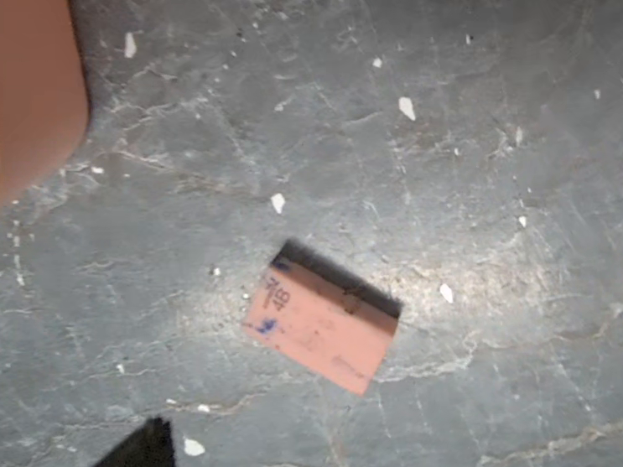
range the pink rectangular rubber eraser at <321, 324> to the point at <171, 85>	8 centimetres
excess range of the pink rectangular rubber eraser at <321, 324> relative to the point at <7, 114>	3 centimetres
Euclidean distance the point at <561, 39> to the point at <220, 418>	17 centimetres
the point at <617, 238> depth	16 centimetres
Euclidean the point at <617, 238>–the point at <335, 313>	9 centimetres
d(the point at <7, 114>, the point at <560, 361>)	17 centimetres
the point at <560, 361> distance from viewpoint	18 centimetres
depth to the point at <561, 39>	14 centimetres
